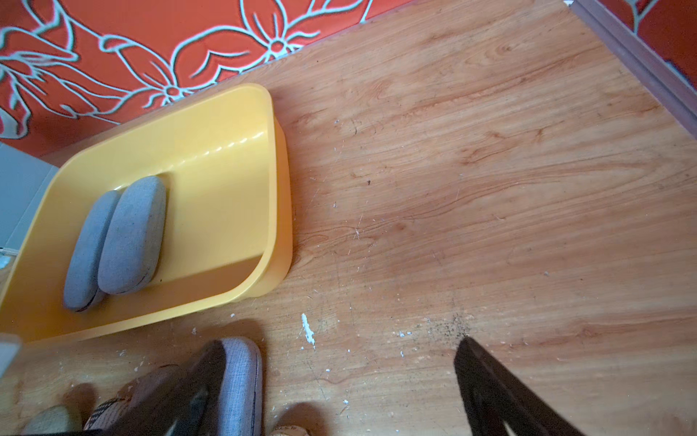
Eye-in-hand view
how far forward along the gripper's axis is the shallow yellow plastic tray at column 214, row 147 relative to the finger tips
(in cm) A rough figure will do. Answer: 31 cm.
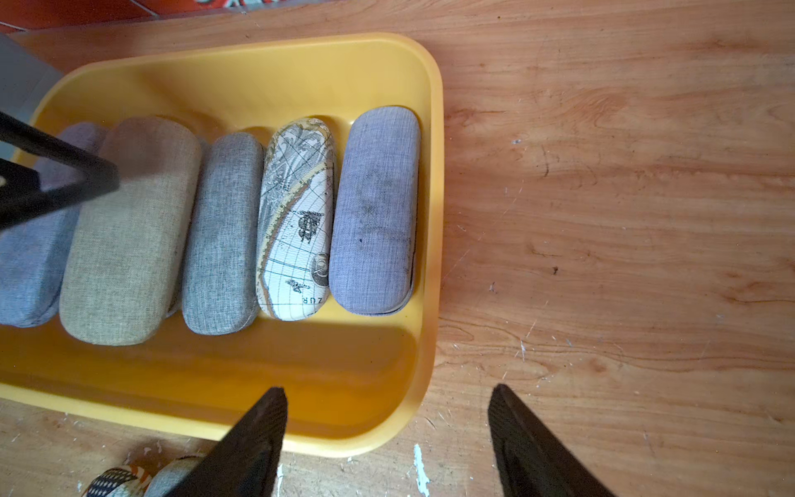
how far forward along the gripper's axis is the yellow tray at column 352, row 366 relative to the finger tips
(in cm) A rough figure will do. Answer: 9 cm.
